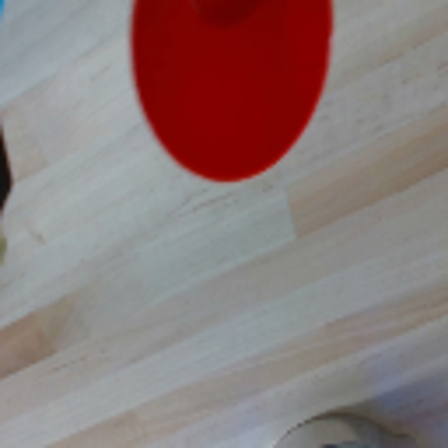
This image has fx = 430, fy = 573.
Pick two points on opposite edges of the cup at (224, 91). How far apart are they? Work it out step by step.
Physical span ≈ 7.4 cm
Edges: (138, 91), (320, 91)
Span in pixels = 320 − 138 = 182 px
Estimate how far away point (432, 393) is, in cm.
38.2
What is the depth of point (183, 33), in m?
0.21
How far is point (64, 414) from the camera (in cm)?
37.9
